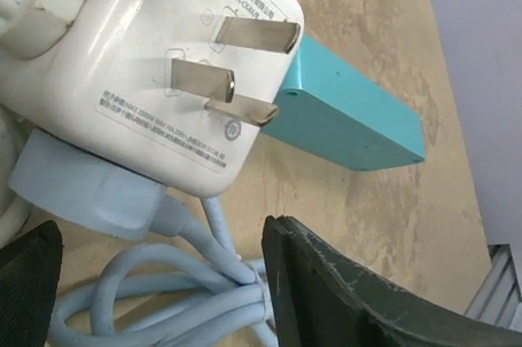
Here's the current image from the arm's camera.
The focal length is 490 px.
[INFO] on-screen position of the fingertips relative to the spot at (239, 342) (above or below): Above.
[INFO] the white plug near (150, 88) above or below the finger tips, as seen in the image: Above.
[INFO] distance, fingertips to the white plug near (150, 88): 59 millimetres.
